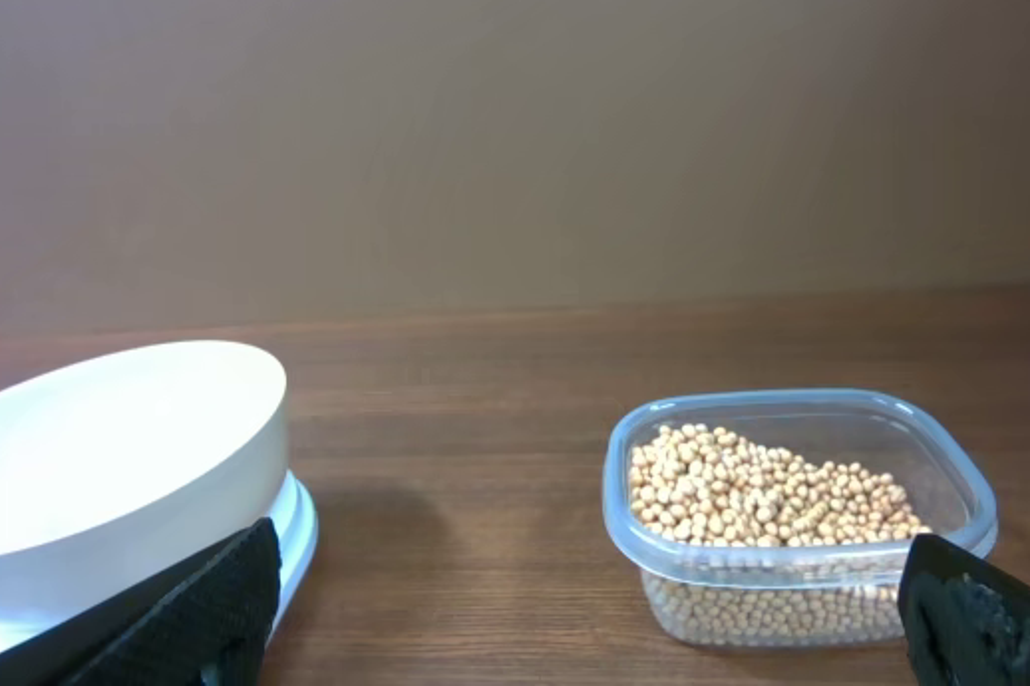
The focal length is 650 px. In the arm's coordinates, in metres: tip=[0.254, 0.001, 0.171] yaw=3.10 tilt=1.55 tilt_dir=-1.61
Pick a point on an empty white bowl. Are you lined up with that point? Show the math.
Empty white bowl: pixel (110, 458)
Going straight down, the gripper lands: below the picture
Gap right in the picture ≈ -0.282 m
Gap up in the picture ≈ 0.217 m
Picture right, in the arm's axes = (cos(yaw), sin(yaw)) = (cos(3.10), sin(3.10)) = (-0.999, 0.042)
Picture up, in the arm's axes = (-sin(yaw), cos(yaw)) = (-0.042, -0.999)
Move = gap right * picture right + gap up * picture up = -0.282 * (-0.999, 0.042) + 0.217 * (-0.042, -0.999) = (0.273, -0.229) m
New position = tip + move = (0.254, 0.001) + (0.273, -0.229) = (0.527, -0.228) m
Length of the move = sqrt(0.273^2 + (-0.229)^2) = 0.356 m
Lined up (within 0.02 m)? 0.356 >= 0.02, so no
